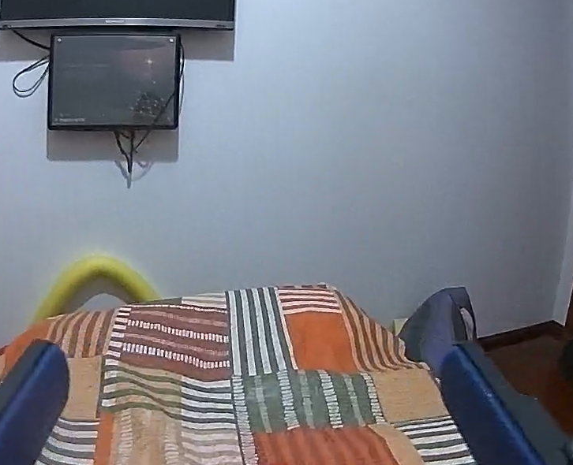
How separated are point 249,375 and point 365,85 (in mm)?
1186

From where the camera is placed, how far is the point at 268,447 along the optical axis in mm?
589

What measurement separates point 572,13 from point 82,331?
2387mm

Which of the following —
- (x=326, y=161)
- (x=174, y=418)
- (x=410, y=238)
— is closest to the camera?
(x=174, y=418)

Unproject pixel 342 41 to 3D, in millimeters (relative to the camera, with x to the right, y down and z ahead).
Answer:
(194, -645, 1548)

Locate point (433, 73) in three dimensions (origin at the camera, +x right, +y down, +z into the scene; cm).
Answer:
(55.5, -58.6, 168.6)

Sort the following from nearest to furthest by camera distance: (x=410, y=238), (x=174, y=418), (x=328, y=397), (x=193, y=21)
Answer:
(x=174, y=418), (x=328, y=397), (x=193, y=21), (x=410, y=238)

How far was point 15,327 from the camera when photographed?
1412mm

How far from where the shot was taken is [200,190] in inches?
59.65

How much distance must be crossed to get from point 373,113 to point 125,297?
104.4 centimetres

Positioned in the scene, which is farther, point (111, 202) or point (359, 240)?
point (359, 240)

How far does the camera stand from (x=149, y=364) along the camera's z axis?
695mm

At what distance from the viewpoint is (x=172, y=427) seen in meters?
0.584

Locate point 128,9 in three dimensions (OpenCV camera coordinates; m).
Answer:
(-0.455, -0.649, 1.250)

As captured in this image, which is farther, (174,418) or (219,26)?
(219,26)

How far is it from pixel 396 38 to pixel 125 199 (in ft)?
3.571

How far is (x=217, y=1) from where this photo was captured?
1.331m

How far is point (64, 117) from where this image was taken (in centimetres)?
125.9

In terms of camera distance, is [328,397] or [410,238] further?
[410,238]

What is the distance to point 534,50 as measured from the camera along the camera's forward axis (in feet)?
5.986

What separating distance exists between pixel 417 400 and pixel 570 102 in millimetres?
1897

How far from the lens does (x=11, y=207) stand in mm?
1334

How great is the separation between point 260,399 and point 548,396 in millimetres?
1558
